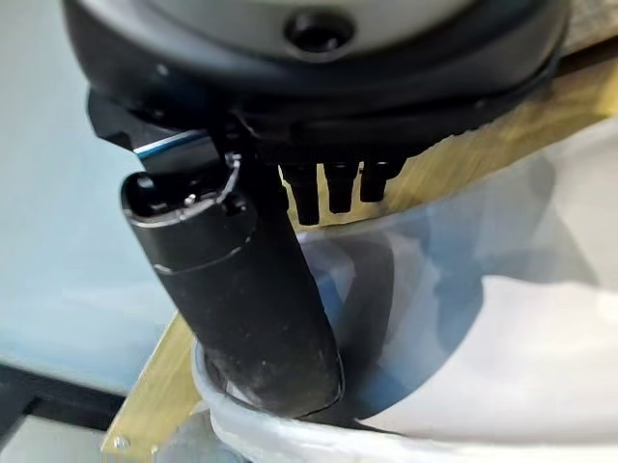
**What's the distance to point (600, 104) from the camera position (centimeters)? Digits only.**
10.3

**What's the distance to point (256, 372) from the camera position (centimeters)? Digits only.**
9.1

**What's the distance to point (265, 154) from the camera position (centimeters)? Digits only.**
6.4

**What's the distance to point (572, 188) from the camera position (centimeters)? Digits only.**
10.9

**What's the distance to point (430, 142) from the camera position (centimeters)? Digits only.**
6.1

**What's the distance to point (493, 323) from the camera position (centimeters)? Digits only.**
10.8

